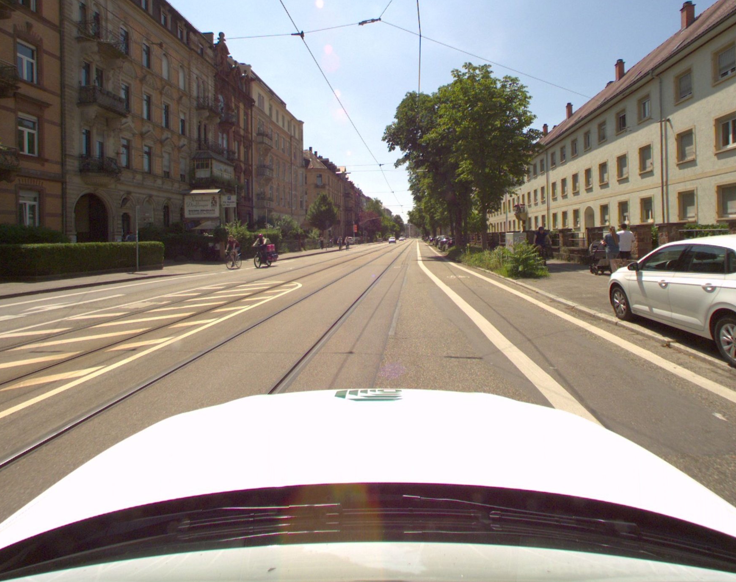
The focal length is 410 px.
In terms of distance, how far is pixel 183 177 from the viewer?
107 ft

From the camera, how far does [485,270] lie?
1668 centimetres

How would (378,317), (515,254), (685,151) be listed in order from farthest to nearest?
(685,151) > (515,254) > (378,317)

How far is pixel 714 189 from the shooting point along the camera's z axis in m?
18.5

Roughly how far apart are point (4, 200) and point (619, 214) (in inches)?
1365

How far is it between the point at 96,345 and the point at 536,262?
12.9 metres

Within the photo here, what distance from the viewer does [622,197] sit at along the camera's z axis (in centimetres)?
2672

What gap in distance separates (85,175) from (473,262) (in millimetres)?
21274

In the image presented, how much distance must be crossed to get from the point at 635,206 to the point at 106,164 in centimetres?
3245

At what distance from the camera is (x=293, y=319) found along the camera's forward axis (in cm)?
759

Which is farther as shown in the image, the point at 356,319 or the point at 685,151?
the point at 685,151

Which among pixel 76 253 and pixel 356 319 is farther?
pixel 76 253

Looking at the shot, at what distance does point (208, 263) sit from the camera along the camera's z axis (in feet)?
81.0

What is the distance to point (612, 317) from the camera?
7688 millimetres

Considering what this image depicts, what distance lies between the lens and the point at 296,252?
129ft

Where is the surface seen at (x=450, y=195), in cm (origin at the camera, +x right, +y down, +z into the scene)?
(678, -773, 3307)

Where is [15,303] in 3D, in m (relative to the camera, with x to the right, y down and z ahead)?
(-8.69, 0.29, 10.14)

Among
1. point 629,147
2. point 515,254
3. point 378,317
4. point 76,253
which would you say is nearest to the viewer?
point 378,317

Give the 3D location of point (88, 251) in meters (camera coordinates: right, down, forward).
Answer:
(-11.20, -1.59, 16.21)

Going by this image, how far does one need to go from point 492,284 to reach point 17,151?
2202 centimetres

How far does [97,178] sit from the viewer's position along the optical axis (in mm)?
22191

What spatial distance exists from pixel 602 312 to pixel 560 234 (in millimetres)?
14821

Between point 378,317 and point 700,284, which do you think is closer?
point 700,284
